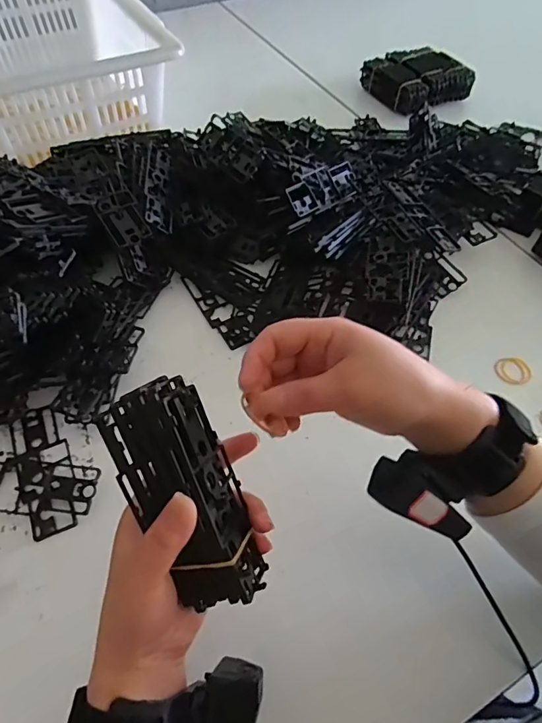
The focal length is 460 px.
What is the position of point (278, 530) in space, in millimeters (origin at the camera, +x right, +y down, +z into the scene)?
(7, 149, 406)

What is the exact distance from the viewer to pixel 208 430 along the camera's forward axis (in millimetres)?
269

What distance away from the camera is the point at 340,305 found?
0.503m

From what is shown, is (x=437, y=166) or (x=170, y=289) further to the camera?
(x=437, y=166)

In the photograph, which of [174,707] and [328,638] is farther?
[328,638]

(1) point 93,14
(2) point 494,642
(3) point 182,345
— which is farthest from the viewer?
(1) point 93,14

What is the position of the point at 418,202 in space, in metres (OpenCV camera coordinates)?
(0.177, -0.191, 0.554)

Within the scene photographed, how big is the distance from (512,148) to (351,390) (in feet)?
2.074

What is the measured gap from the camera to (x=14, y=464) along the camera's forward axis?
0.395 metres

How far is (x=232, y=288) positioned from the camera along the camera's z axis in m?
0.506

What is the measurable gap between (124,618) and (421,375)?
0.682ft

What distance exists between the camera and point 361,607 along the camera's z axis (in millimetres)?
382

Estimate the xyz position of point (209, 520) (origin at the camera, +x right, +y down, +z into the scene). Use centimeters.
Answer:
(-3.2, 8.3, 24.0)

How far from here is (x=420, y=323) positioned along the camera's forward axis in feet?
1.634

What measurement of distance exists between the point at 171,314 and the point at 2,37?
644 mm

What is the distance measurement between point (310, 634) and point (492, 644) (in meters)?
0.138

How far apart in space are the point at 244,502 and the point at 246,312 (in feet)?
0.822

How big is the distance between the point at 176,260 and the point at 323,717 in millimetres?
453

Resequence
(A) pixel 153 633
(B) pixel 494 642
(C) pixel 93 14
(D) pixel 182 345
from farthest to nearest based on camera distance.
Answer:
(C) pixel 93 14 → (D) pixel 182 345 → (B) pixel 494 642 → (A) pixel 153 633

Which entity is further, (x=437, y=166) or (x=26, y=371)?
(x=437, y=166)

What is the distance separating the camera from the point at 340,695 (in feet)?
1.165

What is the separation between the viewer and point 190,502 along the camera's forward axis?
233mm

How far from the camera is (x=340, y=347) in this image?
0.262m
